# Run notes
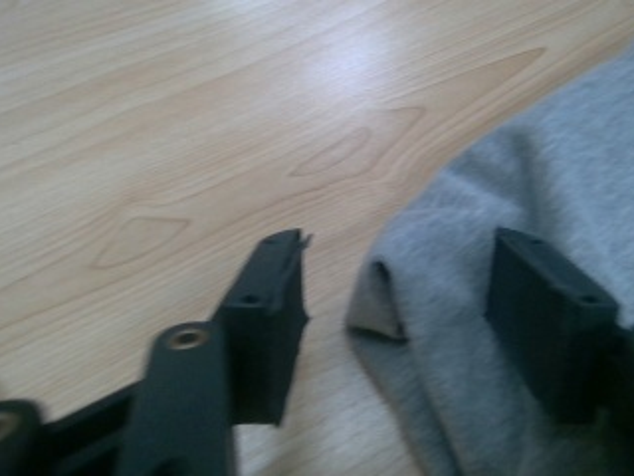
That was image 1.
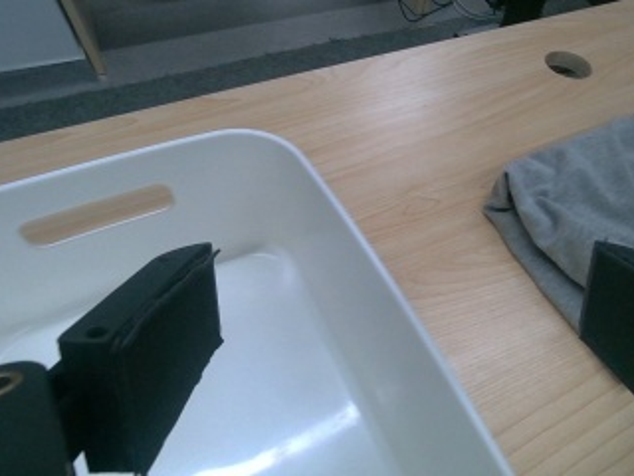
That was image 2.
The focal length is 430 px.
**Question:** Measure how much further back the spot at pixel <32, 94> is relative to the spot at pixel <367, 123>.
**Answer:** 96.1 cm

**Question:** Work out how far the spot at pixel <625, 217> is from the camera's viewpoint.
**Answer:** 27.0 cm

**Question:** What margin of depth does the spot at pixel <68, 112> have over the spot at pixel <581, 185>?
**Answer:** 100.5 cm

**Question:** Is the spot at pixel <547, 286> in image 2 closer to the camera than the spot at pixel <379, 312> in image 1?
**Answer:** no

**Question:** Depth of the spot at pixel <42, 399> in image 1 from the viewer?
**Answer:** 11.7 cm

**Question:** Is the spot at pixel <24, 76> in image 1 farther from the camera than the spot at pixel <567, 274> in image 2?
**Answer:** no

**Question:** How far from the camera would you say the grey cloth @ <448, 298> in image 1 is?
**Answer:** 9.1 cm

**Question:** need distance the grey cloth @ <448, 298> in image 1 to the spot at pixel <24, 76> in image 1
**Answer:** 19.8 cm

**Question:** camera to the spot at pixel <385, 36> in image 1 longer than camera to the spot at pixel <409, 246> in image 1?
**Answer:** yes

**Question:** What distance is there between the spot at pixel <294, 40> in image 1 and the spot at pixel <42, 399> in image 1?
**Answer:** 16.6 cm

